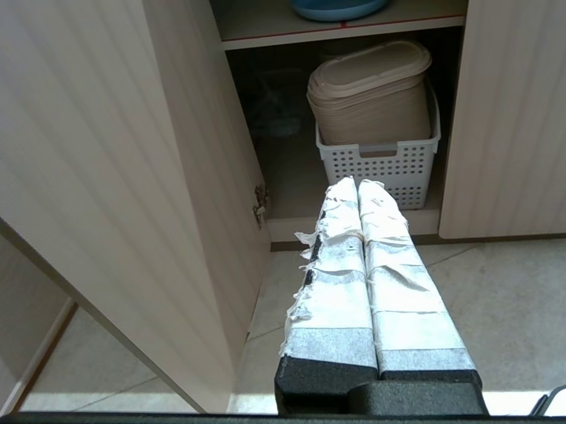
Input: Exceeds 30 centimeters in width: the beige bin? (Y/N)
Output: N
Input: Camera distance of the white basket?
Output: 82.2 centimeters
